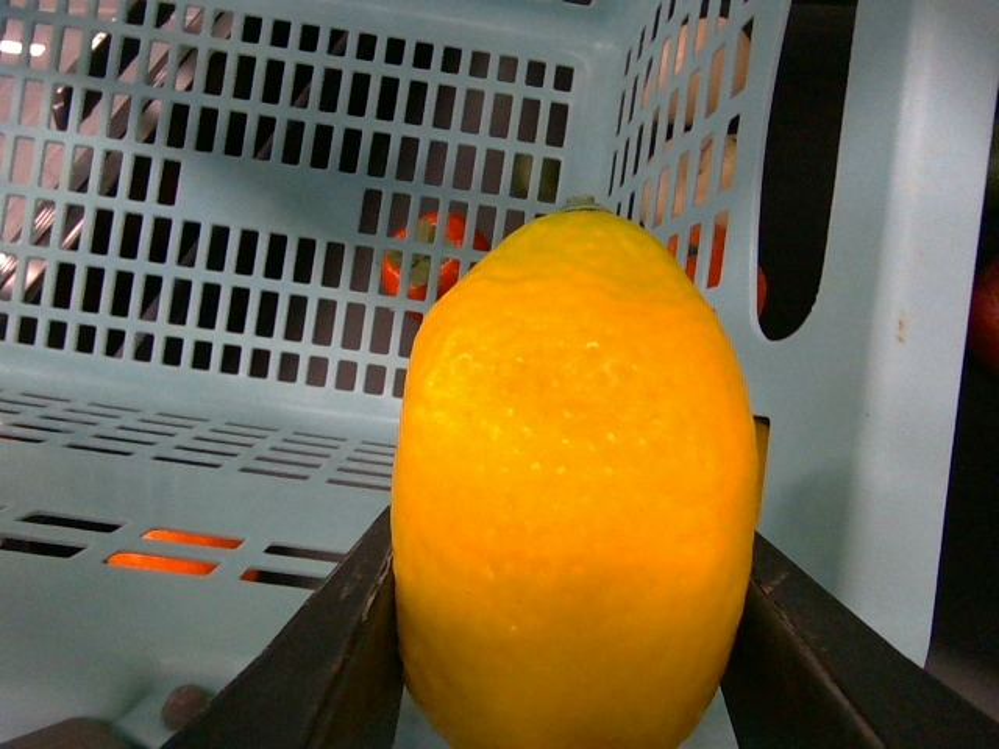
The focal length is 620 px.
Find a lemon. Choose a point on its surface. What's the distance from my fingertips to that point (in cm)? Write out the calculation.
Where the fingertips would meet: at (548, 521), depth ≈ 10.0 cm
Lemon: at (570, 486), depth ≈ 6.6 cm
Forward = object depth − fingertip depth = 6.6 − 10.0 = -3.4 cm
Right of the fingertips ≈ 0.0 cm
Down from the fingertips ≈ -1.1 cm
Distance = √(forward² + right² + down²) = √((-3.4)² + 0.0² + (-1.1)²) = 3.6 cm
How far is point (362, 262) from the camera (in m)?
0.307
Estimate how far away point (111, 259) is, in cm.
29.7
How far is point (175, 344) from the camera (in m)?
0.305
